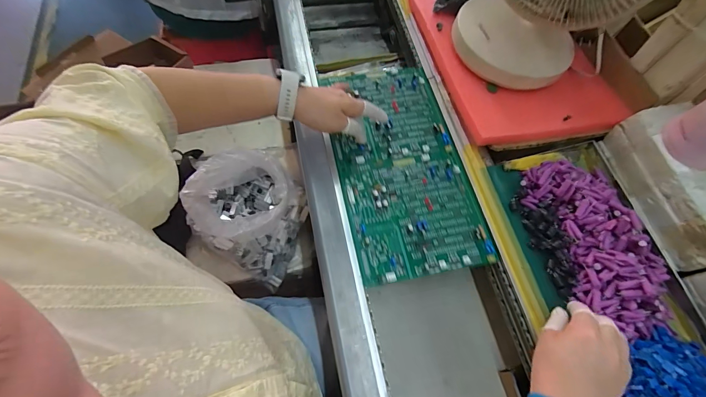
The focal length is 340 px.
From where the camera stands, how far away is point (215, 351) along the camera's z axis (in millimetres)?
282

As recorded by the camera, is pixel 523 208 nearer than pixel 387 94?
Yes

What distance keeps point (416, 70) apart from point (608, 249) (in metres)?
0.39

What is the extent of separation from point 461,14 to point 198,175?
20.23 inches

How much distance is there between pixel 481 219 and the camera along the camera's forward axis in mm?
488

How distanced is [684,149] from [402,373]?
48.8 centimetres

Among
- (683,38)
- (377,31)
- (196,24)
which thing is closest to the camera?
(683,38)

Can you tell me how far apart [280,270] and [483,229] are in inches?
14.47

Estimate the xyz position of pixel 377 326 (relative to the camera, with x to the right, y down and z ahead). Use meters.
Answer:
(0.038, 0.196, 0.528)

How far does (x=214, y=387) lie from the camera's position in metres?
0.26

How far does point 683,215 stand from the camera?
1.507ft

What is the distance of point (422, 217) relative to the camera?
485mm

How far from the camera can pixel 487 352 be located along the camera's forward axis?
50.2 centimetres

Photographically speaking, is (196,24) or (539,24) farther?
(196,24)

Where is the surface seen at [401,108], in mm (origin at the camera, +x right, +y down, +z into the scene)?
(80, -150, 570)

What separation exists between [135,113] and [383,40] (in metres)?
0.58

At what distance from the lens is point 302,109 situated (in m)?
0.43

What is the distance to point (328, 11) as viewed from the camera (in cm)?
78.0

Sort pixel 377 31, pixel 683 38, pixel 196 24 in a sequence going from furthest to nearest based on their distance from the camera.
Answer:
pixel 196 24, pixel 377 31, pixel 683 38

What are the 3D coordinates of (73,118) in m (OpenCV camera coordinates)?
(-0.240, -0.068, 0.295)

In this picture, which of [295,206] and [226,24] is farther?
[226,24]

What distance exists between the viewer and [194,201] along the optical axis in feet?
1.84

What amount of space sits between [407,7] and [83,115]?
1.905ft
